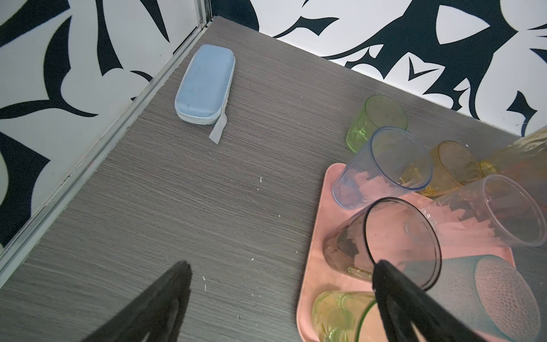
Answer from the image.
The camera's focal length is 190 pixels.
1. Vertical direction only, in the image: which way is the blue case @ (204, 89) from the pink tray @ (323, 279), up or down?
up
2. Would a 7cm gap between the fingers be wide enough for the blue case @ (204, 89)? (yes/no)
no
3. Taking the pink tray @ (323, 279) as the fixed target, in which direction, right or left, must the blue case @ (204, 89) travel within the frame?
right
